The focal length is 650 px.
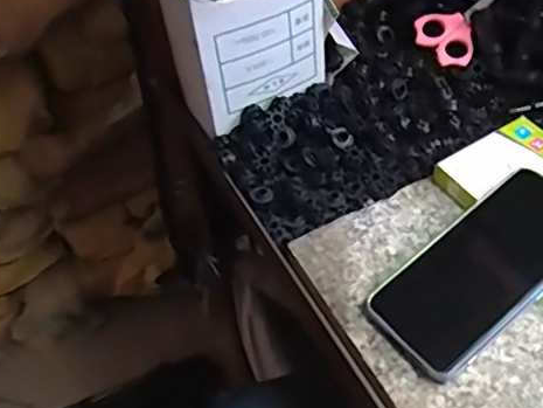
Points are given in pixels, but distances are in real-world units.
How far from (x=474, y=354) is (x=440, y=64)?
29.5cm

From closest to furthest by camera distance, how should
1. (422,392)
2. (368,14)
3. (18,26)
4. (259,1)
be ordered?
1. (422,392)
2. (259,1)
3. (368,14)
4. (18,26)

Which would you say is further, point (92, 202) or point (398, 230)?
point (92, 202)

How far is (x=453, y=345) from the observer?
1.288ft

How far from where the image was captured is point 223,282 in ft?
2.955

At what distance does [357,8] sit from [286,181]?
0.742ft

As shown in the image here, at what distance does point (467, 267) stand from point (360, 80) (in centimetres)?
22.7

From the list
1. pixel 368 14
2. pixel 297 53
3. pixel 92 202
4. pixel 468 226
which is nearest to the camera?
pixel 468 226

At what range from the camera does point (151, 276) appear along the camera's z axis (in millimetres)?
1261

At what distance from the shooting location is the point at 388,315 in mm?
424

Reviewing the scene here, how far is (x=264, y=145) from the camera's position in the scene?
0.551 m

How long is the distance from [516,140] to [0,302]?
1.140 metres

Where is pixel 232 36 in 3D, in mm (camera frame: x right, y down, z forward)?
(-30, -131, 506)

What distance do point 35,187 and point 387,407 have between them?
891 mm

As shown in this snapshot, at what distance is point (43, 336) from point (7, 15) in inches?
28.87

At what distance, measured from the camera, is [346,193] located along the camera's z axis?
1.744ft

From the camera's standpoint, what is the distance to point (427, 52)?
0.598 m

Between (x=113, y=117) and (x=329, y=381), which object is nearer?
(x=329, y=381)

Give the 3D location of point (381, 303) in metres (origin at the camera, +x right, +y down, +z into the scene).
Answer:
(0.073, 0.066, 0.430)

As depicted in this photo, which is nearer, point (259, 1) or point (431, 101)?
point (259, 1)

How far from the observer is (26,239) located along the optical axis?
1.281 meters

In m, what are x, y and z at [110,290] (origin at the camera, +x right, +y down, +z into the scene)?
(-0.333, 0.179, 1.385)

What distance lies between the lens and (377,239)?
478 millimetres
